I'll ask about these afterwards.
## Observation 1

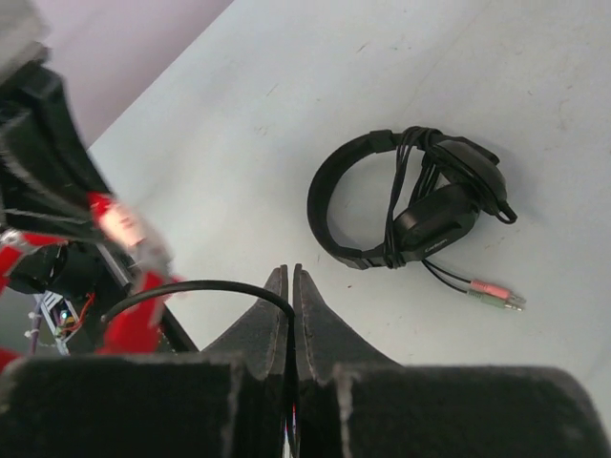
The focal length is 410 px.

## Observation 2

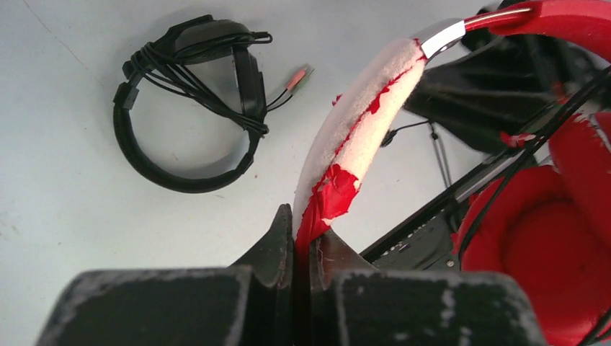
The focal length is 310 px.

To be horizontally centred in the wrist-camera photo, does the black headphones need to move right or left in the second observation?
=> Right
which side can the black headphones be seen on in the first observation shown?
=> Right
